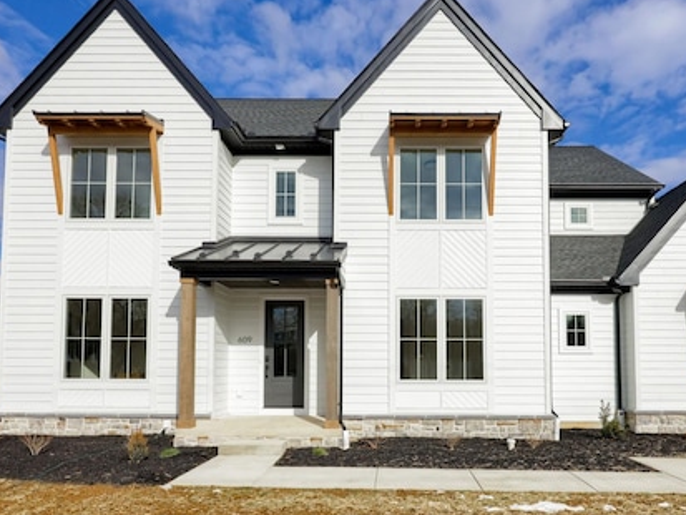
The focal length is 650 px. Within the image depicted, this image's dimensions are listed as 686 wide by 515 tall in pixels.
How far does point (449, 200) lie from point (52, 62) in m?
9.44

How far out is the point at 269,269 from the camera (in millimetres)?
13178

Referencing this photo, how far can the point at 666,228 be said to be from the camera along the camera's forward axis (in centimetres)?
1450

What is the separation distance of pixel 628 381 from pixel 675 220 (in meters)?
3.86

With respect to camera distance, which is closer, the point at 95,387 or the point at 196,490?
the point at 196,490

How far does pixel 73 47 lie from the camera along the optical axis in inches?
591

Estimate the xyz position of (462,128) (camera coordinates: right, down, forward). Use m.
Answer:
(2.56, -2.75, 13.69)

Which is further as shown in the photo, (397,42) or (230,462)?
(397,42)

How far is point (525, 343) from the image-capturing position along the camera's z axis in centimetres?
1384

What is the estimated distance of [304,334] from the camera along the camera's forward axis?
15249 millimetres

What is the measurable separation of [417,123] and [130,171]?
6.45 metres

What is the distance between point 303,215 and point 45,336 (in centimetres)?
617

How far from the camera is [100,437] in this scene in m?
14.0

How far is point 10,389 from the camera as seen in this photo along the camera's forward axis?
47.5 feet

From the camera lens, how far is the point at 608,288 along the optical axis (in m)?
15.0

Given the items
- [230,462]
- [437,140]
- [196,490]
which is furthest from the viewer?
[437,140]

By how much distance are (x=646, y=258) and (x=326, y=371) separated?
7.70 meters

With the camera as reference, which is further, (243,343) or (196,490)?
(243,343)

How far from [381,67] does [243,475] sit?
9.03 m

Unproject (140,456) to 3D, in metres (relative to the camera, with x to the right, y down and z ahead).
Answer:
(-3.44, 3.38, 11.52)

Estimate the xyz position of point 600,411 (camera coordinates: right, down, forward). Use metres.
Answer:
(6.00, 3.58, 14.94)

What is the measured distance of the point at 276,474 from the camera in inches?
406

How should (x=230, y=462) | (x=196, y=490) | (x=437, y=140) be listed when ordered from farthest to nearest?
1. (x=437, y=140)
2. (x=230, y=462)
3. (x=196, y=490)
